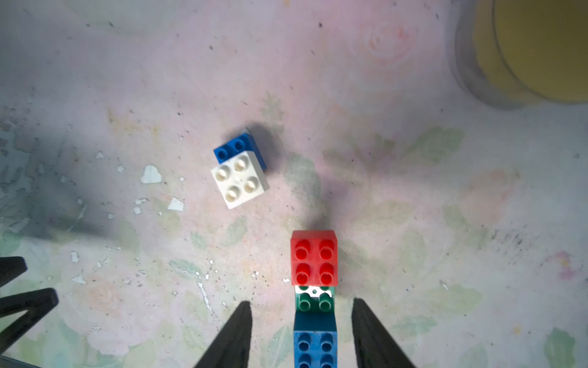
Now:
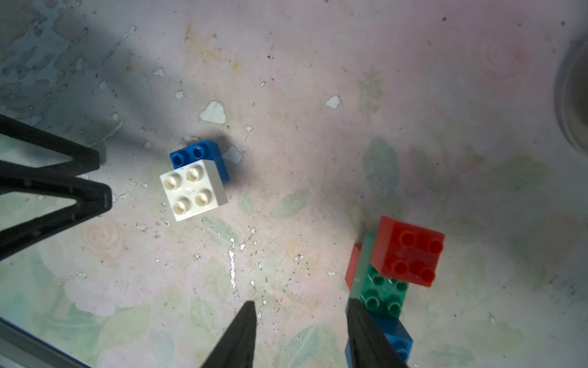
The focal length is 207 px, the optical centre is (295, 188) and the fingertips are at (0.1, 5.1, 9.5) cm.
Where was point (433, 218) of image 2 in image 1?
[362, 209]
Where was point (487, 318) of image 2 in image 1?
[438, 285]
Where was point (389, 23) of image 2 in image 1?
[271, 47]
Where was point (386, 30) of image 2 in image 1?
[270, 54]
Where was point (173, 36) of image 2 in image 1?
[100, 122]
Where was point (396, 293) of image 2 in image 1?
[324, 292]
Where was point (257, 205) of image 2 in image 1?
[208, 239]
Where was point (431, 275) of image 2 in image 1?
[329, 277]
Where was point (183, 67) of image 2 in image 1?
[116, 145]
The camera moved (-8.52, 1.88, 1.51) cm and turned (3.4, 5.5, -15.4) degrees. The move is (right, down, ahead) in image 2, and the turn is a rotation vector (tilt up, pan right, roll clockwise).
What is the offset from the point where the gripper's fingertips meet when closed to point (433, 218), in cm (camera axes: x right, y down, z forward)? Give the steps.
In image 1: (362, 209)
Lens distortion: small
Corrected for the turn = (362, 209) rotated by (-3.4, -5.5, 15.4) degrees = (332, 235)
Disparity in x = 332 - 433 = -101 px
Pixels from centre = 332 - 295 = 37 px
Depth = (focal length · move right - pixels from centre · move ahead) / disparity = (207 · (-8.52) - 37 · 1.51) / (-101) = (-1763.64 - 55.87) / (-101) = -1819.51 / (-101) = 18.0 cm
Right of the camera ≈ 12.0 cm
Down from the camera ≈ 2.4 cm
From the fingertips = (right, down, depth) - fingertips = (12.0, 2.4, 18.0) - (0.1, 5.1, 9.5) = (11.9, -2.7, 8.5) cm
Between the fingers? no
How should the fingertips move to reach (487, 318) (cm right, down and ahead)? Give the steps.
In image 1: (438, 285)
Lens distortion: small
Corrected for the turn = (438, 285) rotated by (-3.4, -5.5, 15.4) degrees = (384, 326)
Disparity in x = 384 - 487 = -103 px
Pixels from centre = 384 - 295 = 89 px
Depth = (focal length · move right - pixels from centre · move ahead) / disparity = (207 · (-8.52) - 89 · 1.51) / (-103) = (-1763.64 - 134.39) / (-103) = -1898.03 / (-103) = 18.4 cm
Right of the camera ≈ 17.1 cm
Down from the camera ≈ 10.8 cm
From the fingertips = (right, down, depth) - fingertips = (17.1, 10.8, 18.4) - (0.1, 5.1, 9.5) = (17.0, 5.7, 8.9) cm
Between the fingers? no
